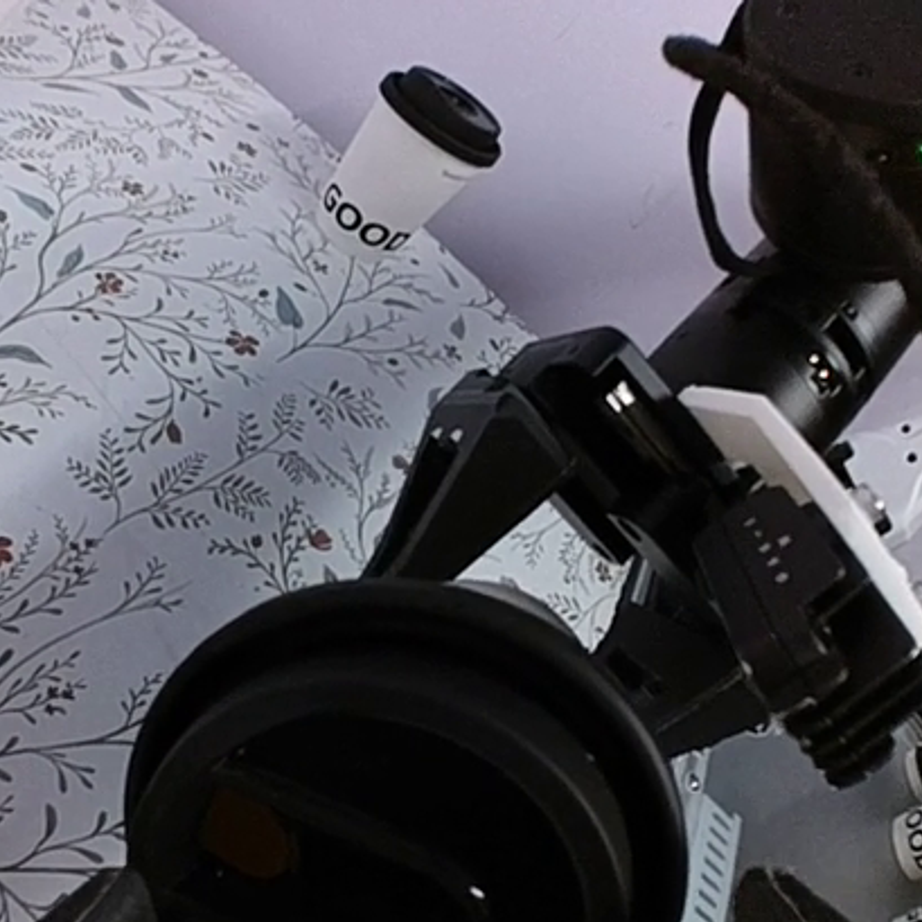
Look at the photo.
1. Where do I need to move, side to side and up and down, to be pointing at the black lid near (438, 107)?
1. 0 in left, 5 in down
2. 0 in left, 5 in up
2
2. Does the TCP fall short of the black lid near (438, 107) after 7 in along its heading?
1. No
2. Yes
2
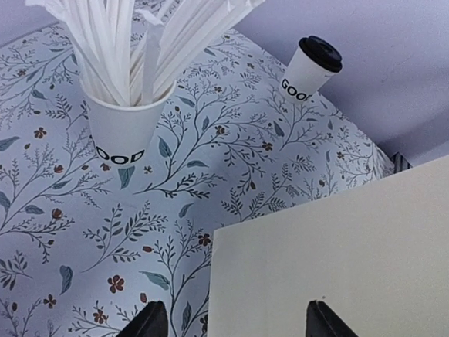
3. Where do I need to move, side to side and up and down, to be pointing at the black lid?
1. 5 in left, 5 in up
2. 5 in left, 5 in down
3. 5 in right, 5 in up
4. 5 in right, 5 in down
3
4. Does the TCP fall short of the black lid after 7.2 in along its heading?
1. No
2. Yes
2
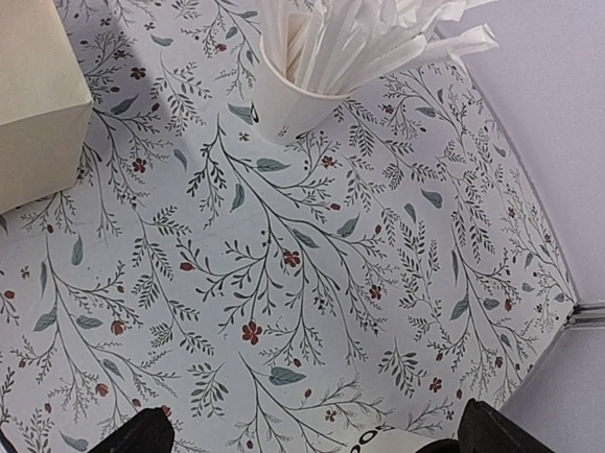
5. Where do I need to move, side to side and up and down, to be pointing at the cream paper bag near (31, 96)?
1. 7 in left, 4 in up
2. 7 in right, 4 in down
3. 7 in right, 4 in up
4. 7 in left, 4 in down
1
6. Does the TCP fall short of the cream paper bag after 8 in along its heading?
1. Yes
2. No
2
